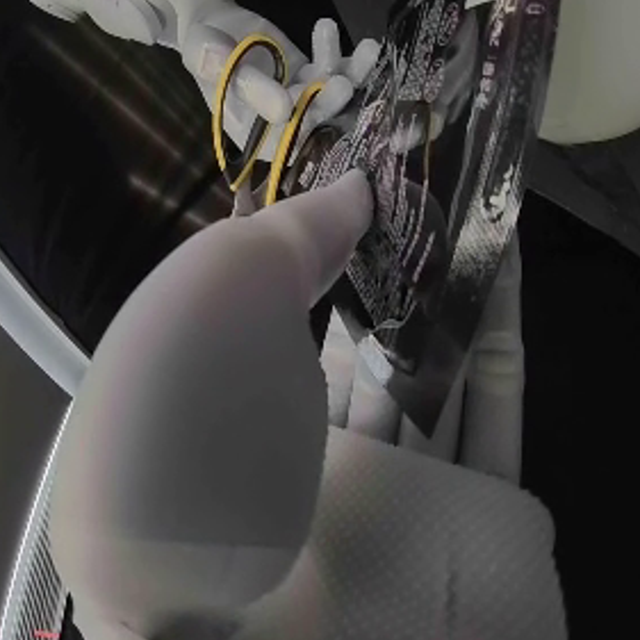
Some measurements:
Of the surface at <64, 87> and the surface at <112, 222>, the more remote from the camera is the surface at <112, 222>.
The straight-line distance between the surface at <64, 87> and the surface at <58, 406> is 1163 mm.
The camera is separated from the surface at <46, 374> by 1122 mm.
